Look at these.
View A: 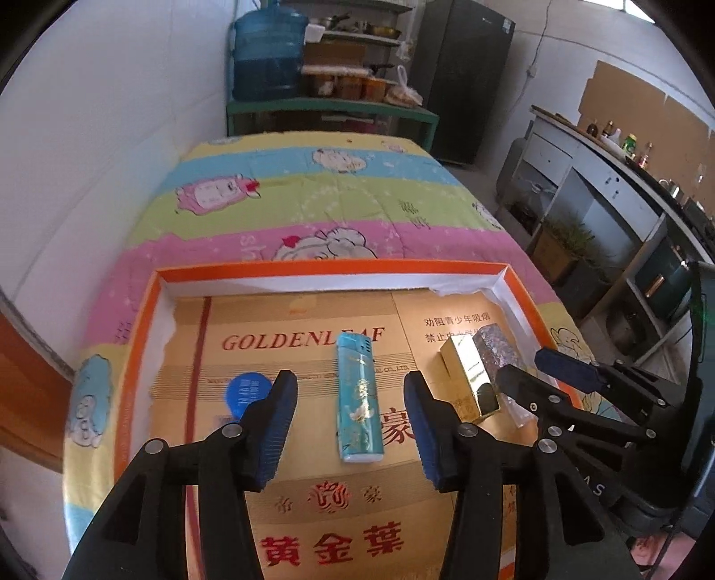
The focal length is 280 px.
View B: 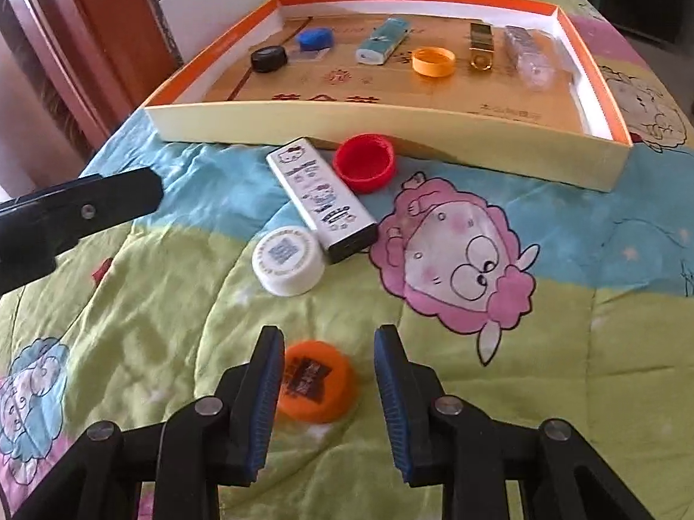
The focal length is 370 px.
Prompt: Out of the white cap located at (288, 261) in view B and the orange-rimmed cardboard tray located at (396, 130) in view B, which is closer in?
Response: Pretty sure it's the white cap.

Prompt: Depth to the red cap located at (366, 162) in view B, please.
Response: Around 186 millimeters.

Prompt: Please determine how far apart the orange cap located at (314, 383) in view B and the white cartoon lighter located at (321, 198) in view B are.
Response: approx 87 millimeters

